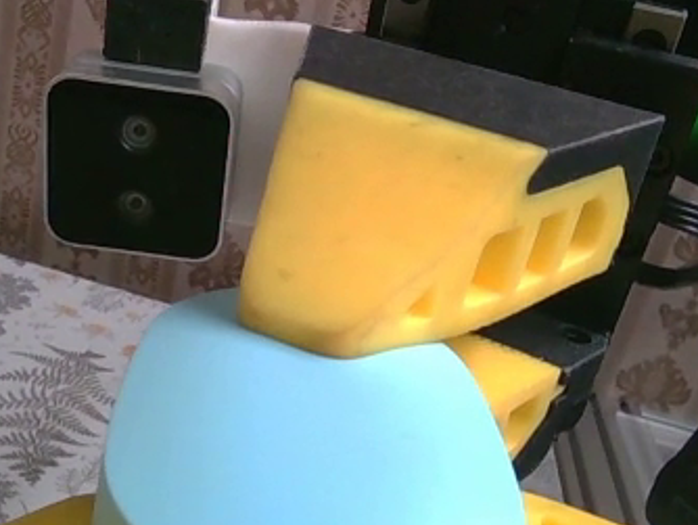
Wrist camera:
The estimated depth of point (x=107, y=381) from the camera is 600 millimetres.
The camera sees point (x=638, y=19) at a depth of 147 millimetres.
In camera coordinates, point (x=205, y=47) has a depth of 188 millimetres.
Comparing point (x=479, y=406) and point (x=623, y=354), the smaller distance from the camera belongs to point (x=479, y=406).
